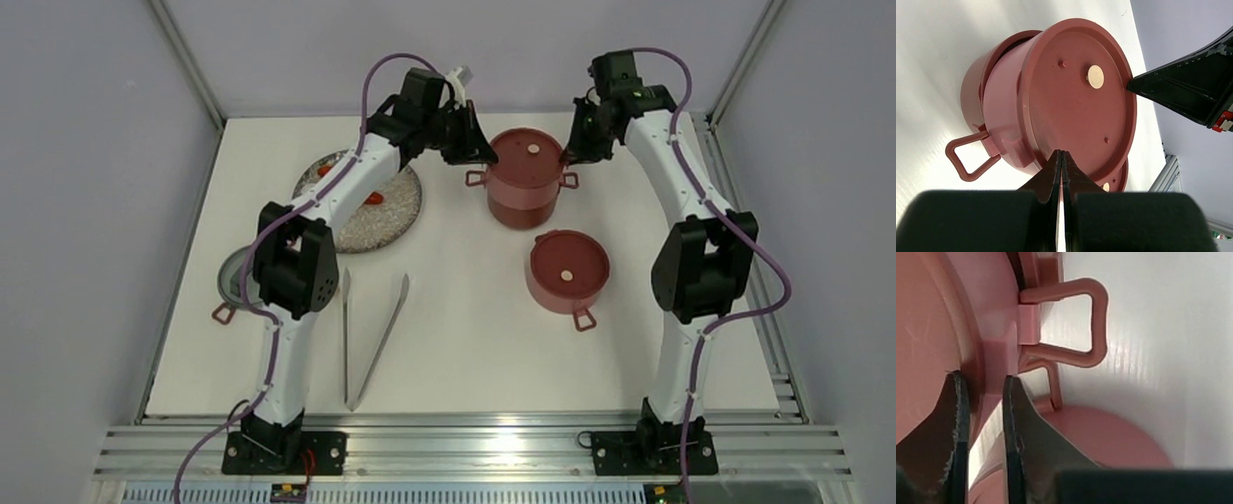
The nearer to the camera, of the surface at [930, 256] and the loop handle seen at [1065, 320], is the surface at [930, 256].
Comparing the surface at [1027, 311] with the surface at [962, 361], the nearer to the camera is the surface at [962, 361].
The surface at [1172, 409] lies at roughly 32.4 centimeters from the camera.
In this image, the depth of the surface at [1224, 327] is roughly 29.7 centimeters.
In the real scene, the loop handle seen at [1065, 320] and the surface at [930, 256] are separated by 18.3 centimeters, point to point.
